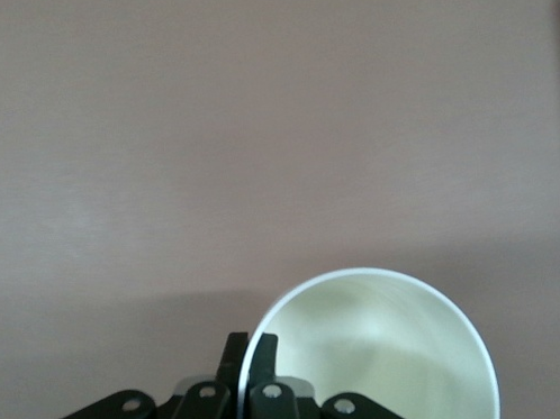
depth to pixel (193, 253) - 27 cm
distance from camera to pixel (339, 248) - 27 cm
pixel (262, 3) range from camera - 28 cm
